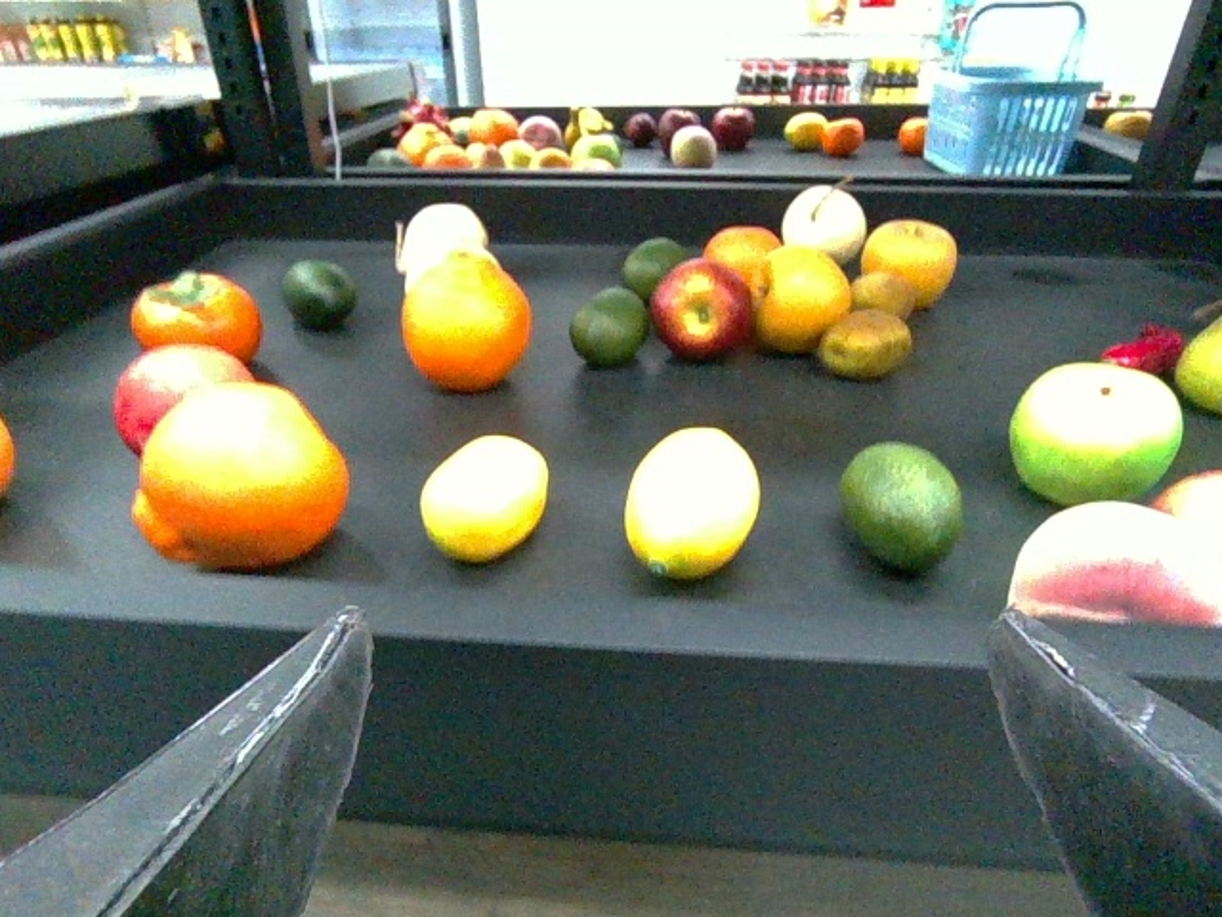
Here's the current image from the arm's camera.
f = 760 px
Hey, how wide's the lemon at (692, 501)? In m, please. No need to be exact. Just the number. 0.07
